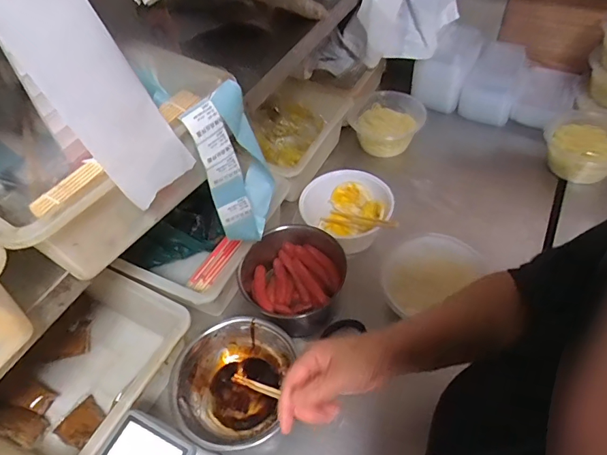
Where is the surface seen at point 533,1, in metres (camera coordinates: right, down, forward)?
(0.495, -0.489, 0.924)

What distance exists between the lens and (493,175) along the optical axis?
939 millimetres

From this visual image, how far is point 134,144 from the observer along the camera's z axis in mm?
390

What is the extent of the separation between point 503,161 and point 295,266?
0.57m

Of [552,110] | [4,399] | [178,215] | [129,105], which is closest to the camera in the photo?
[129,105]

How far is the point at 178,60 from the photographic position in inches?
20.19

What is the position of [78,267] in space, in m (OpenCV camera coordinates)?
(-0.224, 0.040, 0.436)

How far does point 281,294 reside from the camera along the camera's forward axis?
29.11 inches

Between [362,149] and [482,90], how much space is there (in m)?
0.30

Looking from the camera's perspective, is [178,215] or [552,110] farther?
[552,110]

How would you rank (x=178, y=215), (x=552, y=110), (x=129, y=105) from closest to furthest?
1. (x=129, y=105)
2. (x=178, y=215)
3. (x=552, y=110)

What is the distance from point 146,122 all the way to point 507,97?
84.7 centimetres

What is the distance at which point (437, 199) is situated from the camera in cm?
88.7

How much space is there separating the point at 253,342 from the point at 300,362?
0.27 meters

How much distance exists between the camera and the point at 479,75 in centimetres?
95.1

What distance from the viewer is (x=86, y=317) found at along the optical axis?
2.480 ft

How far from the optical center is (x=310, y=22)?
0.77 m

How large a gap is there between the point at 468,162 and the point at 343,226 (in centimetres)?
38.0

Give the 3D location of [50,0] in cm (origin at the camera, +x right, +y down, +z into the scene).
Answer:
(-18.9, -17.0, 32.6)

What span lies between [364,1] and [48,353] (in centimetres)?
88.8

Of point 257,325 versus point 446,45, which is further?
point 446,45

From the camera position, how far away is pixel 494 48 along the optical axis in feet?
3.09

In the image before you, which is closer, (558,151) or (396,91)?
(558,151)
